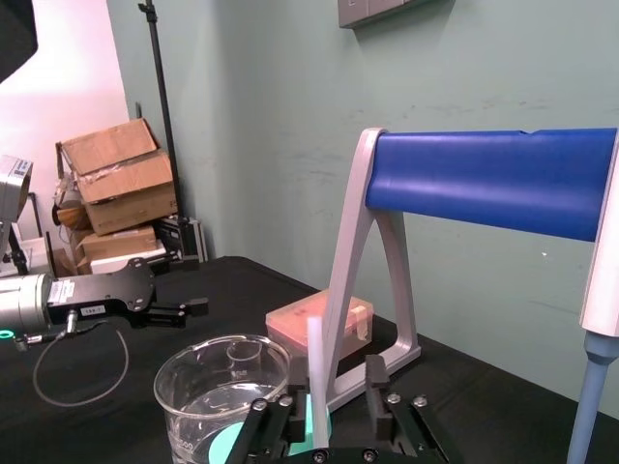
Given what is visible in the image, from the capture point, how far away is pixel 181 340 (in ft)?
1.743

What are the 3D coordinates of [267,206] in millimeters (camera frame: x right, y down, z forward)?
(-153, -106, 1277)

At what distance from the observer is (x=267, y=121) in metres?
1.160

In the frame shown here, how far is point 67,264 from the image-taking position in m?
2.140

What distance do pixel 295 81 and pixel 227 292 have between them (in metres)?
0.620

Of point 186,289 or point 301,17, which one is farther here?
point 301,17

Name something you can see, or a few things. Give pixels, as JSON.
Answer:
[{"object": "stirring rod", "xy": [314, 372]}]

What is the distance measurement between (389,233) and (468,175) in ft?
0.418

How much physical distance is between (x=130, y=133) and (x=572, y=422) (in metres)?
1.791

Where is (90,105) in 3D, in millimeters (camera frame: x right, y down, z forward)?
(-1299, -772, 2201)

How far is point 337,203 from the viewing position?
99.8 centimetres

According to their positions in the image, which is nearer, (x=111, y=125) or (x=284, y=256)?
(x=284, y=256)

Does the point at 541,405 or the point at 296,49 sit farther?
the point at 296,49

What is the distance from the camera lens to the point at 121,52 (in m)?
2.150

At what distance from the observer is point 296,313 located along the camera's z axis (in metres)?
0.482

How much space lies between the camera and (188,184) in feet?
5.894

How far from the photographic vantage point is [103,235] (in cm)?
168.0

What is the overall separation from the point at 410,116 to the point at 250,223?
31.15 inches
